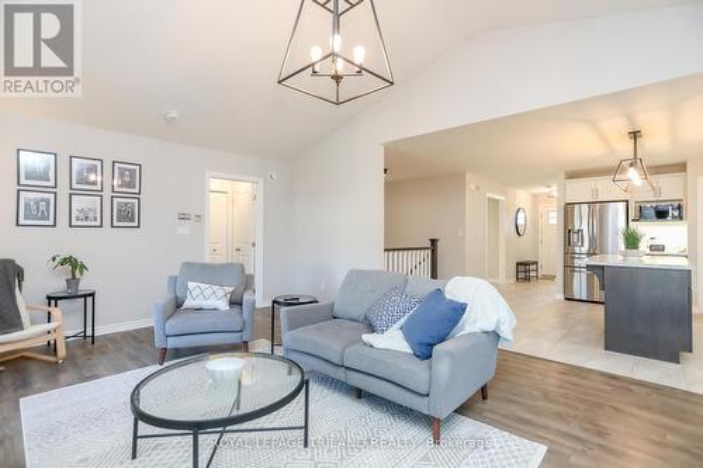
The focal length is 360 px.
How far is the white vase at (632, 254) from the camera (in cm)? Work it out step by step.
Opposite edges: (620, 254), (644, 255)
True size ≈ 26.7 cm
Size in pixels = √((644 - 620)² + (255 - 254)²) = 24 px
Distance = focal length · true size / size in pixels = 360 · 26.7 / 24 = 400.5 cm
